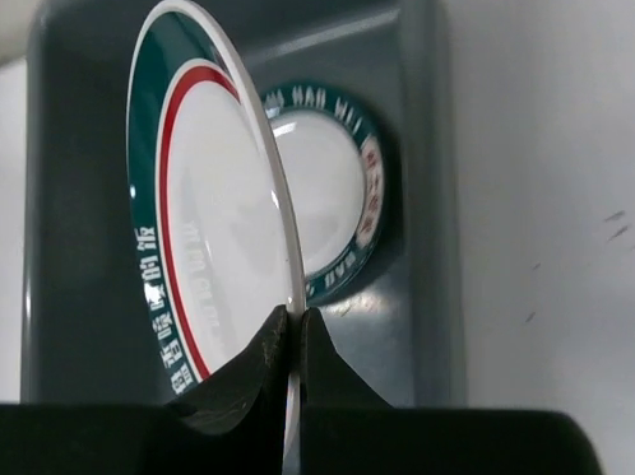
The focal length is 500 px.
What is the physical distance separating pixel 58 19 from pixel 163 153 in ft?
0.974

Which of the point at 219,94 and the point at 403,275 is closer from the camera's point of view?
the point at 219,94

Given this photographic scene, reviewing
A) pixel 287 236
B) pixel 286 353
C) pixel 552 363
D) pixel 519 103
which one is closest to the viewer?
pixel 286 353

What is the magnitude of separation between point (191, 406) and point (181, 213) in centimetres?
17.3

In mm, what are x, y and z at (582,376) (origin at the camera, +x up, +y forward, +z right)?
(-92, 328, 176)

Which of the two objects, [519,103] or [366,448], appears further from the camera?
[519,103]

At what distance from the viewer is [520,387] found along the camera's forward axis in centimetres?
34.7

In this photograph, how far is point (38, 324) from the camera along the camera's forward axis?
16.71 inches

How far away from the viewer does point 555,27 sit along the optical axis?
0.357m

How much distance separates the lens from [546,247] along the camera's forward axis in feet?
1.135

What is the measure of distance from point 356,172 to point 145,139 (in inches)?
7.83

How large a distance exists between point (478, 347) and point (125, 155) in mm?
381

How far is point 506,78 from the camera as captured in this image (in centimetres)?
37.2

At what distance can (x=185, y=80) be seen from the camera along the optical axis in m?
0.205

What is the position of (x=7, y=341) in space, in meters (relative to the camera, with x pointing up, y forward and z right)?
(-0.148, 0.700, -0.441)

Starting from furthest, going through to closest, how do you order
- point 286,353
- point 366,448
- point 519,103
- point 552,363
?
point 519,103, point 552,363, point 286,353, point 366,448

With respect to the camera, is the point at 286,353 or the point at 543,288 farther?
the point at 543,288

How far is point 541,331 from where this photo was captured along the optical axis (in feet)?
1.126

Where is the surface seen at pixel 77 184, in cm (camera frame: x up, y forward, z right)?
(5.0, 46.5, -22.4)

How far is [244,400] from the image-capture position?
3.07 inches

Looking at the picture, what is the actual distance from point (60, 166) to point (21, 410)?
47.7 cm

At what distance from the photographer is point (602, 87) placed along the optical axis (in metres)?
0.338

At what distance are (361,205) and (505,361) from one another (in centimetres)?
15.8
